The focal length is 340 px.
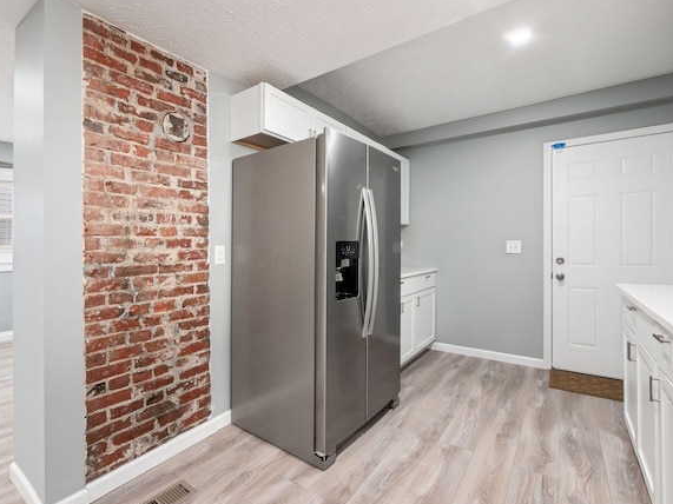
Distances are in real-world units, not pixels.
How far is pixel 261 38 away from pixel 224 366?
205cm

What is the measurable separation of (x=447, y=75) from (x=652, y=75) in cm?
160

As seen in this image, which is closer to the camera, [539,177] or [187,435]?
[187,435]

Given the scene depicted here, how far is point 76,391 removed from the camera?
5.02 feet

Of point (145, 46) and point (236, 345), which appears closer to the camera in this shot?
point (145, 46)

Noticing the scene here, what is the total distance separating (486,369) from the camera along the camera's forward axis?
3353 mm

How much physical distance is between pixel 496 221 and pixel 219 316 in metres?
2.93

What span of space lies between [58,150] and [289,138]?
1.28 m

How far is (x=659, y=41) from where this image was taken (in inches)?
89.7

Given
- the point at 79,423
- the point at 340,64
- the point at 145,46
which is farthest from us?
the point at 340,64

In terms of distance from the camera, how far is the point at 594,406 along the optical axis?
2.57 metres

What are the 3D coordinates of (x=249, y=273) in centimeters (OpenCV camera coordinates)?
(-58, 14, 219)

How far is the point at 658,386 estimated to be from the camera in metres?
1.37

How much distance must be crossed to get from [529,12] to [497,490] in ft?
8.46

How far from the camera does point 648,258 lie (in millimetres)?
2913

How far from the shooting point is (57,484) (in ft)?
4.75

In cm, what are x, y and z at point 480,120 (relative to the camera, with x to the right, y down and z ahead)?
(145, -133, 349)

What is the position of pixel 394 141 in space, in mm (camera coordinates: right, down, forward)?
(678, -1303, 4032)

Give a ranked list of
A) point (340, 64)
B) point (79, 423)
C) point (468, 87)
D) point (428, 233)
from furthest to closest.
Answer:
1. point (428, 233)
2. point (468, 87)
3. point (340, 64)
4. point (79, 423)

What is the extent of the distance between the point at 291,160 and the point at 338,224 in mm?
465

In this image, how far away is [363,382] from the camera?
213 centimetres

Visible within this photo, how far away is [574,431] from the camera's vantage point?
7.26 feet

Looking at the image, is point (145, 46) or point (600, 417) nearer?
point (145, 46)
